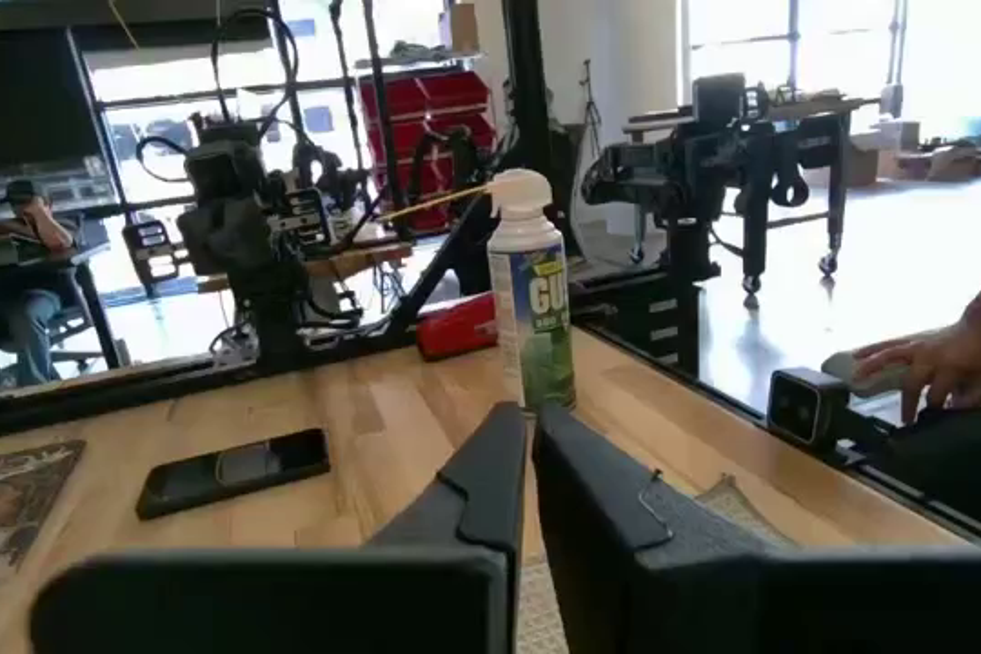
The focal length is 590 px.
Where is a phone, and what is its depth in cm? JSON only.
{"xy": [193, 482], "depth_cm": 48.2}
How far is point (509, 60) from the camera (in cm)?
71.2
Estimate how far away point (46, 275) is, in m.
3.410
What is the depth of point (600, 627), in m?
0.068
